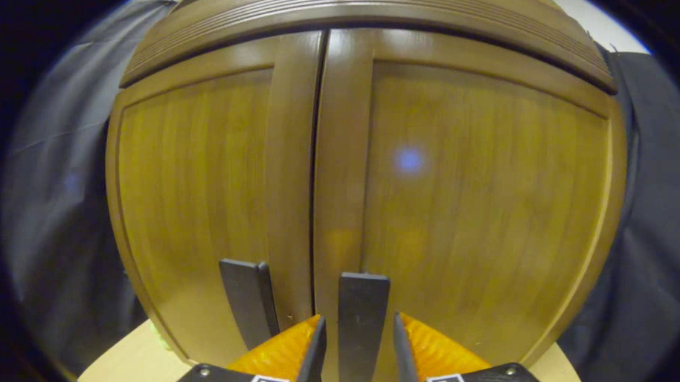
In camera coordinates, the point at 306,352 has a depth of 8.9 centimeters.
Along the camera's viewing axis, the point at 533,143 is 12.6 centimeters out.
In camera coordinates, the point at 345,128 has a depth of 14.7 centimeters.
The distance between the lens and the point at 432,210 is 15.0 centimeters.
